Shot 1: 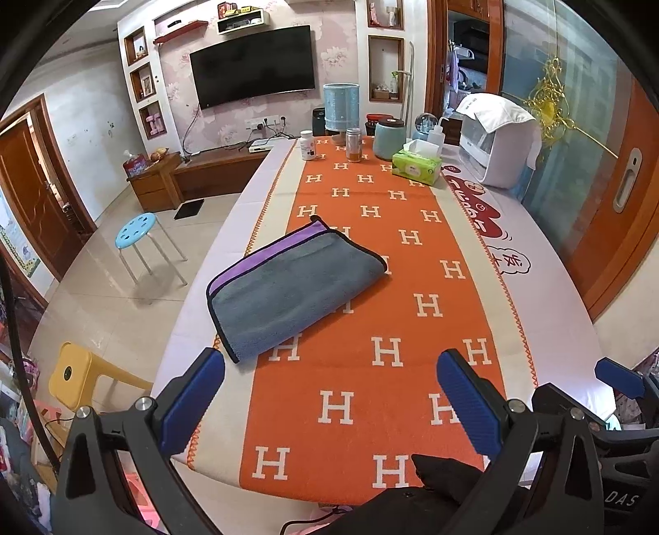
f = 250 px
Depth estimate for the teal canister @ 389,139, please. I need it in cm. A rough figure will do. about 72 centimeters
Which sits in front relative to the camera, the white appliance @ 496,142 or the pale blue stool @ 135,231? the white appliance
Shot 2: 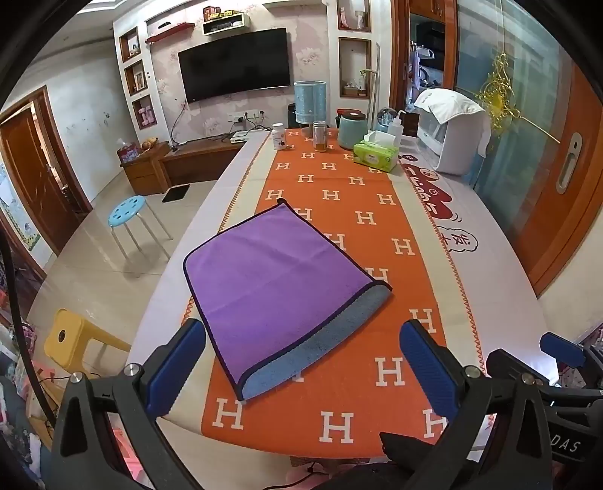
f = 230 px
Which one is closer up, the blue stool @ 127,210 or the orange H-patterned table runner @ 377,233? the orange H-patterned table runner
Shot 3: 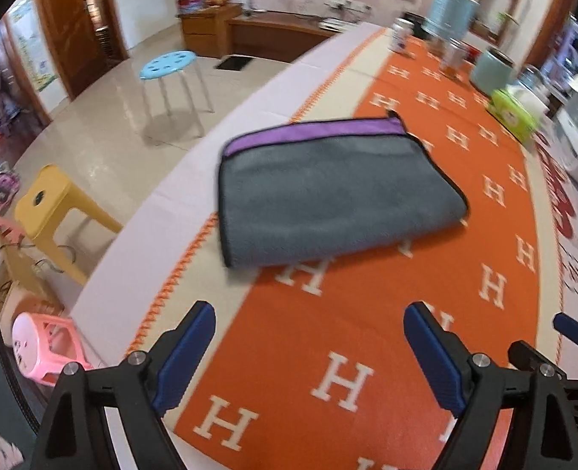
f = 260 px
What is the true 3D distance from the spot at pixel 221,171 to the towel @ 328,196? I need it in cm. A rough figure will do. about 13 centimeters
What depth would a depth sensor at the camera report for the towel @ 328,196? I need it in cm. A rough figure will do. about 29 centimeters
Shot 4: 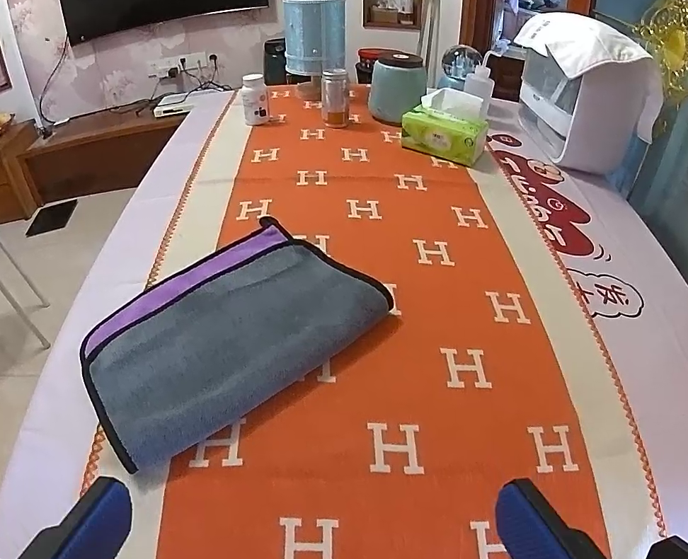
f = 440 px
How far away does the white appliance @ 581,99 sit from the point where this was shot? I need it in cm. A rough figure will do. about 63 centimeters
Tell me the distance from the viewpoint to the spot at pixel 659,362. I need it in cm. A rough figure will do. about 42 centimeters
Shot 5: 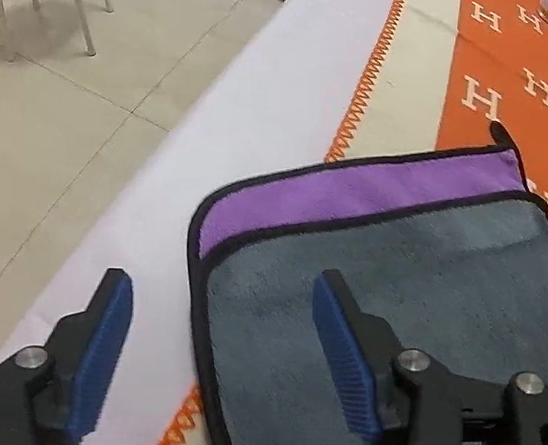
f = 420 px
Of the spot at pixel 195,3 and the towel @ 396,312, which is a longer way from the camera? the spot at pixel 195,3
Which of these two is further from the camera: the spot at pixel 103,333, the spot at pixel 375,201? the spot at pixel 375,201
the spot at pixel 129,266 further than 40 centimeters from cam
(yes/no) no
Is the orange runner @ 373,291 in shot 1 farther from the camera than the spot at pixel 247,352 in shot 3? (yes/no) yes
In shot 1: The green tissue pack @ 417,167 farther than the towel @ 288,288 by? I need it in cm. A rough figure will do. about 22 centimeters
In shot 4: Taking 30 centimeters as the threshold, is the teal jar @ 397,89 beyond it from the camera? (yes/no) yes
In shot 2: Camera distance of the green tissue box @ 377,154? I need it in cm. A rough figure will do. about 65 centimeters
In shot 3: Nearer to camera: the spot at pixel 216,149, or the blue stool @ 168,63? the spot at pixel 216,149
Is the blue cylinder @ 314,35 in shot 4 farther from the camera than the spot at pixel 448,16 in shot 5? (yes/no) yes
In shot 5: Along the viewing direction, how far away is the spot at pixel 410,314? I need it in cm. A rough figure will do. about 24 centimeters
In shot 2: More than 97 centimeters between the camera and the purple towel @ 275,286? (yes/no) no
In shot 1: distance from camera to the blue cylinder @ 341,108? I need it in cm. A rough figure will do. about 76 centimeters
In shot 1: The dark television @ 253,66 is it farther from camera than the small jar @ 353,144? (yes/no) yes
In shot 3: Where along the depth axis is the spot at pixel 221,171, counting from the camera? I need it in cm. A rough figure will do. about 30 centimeters
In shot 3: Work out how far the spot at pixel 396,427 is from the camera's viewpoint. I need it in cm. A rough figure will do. about 18 centimeters
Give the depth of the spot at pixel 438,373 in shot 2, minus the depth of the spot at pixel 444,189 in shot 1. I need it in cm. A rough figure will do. -58 centimeters
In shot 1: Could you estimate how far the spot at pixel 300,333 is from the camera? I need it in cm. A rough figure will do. about 38 centimeters
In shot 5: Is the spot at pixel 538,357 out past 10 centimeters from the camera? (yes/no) yes
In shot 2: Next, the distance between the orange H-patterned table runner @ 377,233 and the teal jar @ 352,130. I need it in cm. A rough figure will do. about 47 centimeters
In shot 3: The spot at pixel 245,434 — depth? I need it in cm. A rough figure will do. about 18 centimeters
